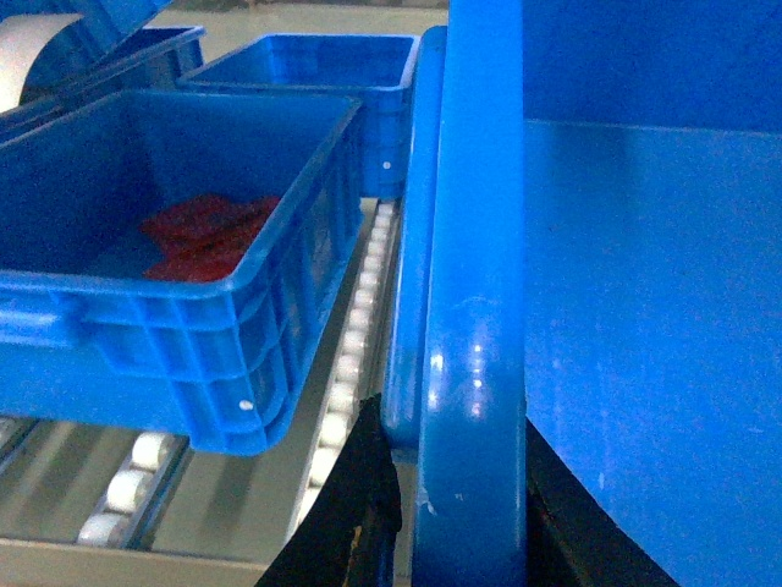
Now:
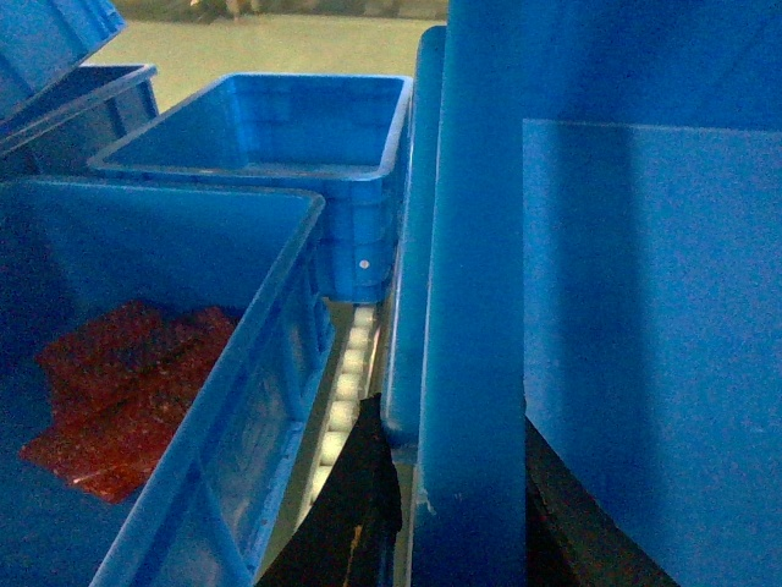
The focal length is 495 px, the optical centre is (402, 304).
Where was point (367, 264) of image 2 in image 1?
[388, 165]
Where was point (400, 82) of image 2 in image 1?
[410, 40]
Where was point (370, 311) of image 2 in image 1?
[390, 206]
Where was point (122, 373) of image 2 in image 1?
[212, 226]
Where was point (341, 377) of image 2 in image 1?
[373, 245]
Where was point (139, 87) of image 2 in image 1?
[193, 43]
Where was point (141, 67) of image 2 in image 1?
[193, 28]
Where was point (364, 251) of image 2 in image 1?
[387, 153]
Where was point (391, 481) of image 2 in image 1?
on the gripper
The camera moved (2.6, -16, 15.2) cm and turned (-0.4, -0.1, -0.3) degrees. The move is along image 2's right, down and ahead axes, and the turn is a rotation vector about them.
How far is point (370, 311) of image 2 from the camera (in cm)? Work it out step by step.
Match in image 1: (390, 206)
Lens distortion: small
Corrected for the turn = (390, 206) rotated by (0.4, 0.1, 0.3) degrees = (391, 202)
Disparity in y = 202 − 311 = -109 px
Pixels from centre = 202 − 304 = -102 px
Depth = (focal length × move down − pixels from centre × move ahead) / disparity = (495 × (-16) − (-102) × 15.2) / (-109) = (-7920 − (-1550.4)) / (-109) = -6369.6 / (-109) = 58.4 cm
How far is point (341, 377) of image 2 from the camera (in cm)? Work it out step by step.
Match in image 1: (373, 245)
Lens distortion: small
Corrected for the turn = (373, 245) rotated by (0.4, 0.1, 0.3) degrees = (374, 241)
Disparity in y = 241 − 377 = -136 px
Pixels from centre = 241 − 304 = -63 px
Depth = (focal length × move down − pixels from centre × move ahead) / disparity = (495 × (-16) − (-63) × 15.2) / (-136) = (-7920 − (-957.6)) / (-136) = -6962.4 / (-136) = 51.2 cm
